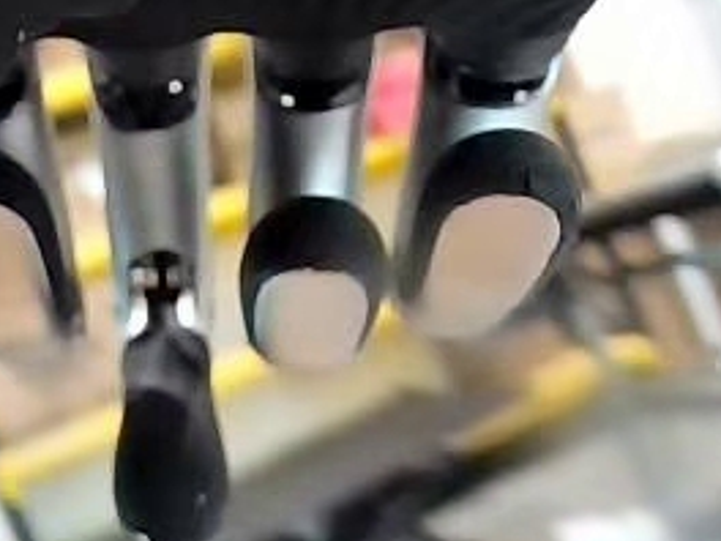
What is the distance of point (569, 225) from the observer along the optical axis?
4.63 inches

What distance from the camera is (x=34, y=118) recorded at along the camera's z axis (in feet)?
0.363

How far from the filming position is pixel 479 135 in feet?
0.368

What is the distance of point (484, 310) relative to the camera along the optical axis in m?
0.125

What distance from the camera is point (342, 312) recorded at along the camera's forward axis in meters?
0.127

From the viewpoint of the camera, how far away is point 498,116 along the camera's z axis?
11.1 cm

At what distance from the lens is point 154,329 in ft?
0.400

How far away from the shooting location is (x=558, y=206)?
114mm

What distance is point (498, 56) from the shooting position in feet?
0.337

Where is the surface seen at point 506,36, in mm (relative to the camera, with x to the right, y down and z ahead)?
(15, -25, 99)
